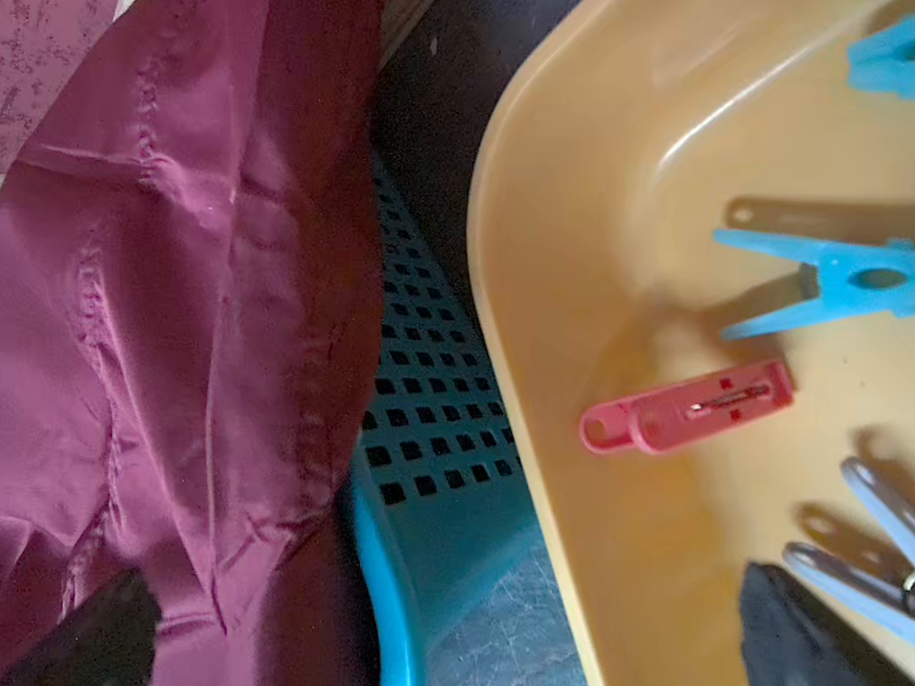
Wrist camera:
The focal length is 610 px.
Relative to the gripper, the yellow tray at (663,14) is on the right.
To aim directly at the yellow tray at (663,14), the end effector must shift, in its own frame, up.
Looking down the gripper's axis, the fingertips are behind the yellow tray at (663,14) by 88 mm.
